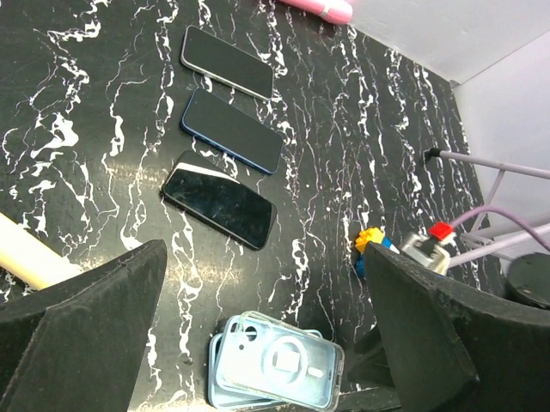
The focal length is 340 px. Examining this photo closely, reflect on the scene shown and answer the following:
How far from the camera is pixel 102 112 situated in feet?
1.257

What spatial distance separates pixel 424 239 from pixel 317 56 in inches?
16.83

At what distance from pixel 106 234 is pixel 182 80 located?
0.234 metres

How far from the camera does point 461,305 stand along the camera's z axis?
7.8cm

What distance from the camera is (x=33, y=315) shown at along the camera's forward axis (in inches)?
2.71

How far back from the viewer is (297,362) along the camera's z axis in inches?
15.84

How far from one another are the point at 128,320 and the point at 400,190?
0.608 m

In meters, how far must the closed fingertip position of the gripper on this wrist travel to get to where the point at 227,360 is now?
0.253

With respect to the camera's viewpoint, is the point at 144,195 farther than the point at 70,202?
Yes

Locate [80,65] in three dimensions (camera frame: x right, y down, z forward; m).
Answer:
(-0.219, -0.166, 0.386)

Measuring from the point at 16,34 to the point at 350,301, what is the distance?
52.4 centimetres

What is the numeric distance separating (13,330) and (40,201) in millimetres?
317

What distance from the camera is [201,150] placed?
43.7cm

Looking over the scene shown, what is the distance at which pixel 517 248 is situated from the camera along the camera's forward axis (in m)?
0.743

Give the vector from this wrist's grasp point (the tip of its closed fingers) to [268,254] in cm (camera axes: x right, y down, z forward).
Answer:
(0.2, 4.2, 29.1)

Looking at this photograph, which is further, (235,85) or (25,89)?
(235,85)

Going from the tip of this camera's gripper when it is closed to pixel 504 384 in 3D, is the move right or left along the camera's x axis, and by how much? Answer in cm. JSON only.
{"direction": "right", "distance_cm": 4.7}

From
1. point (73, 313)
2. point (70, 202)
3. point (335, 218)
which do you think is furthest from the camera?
point (335, 218)

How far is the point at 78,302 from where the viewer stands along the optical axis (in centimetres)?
8.2

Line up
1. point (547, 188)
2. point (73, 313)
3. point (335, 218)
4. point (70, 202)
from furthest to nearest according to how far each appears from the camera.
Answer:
point (547, 188) → point (335, 218) → point (70, 202) → point (73, 313)

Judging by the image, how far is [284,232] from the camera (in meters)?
0.466

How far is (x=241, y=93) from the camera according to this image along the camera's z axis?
50.3 cm

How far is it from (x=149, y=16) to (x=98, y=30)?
79 mm

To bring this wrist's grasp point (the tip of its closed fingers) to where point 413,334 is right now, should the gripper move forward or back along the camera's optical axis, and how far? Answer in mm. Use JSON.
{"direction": "back", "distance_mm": 49}

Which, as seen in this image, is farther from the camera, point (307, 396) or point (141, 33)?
point (141, 33)

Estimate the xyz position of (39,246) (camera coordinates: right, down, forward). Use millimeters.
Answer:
(-199, 33, 290)

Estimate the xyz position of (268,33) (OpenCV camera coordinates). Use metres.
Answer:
(0.000, -0.303, 0.578)
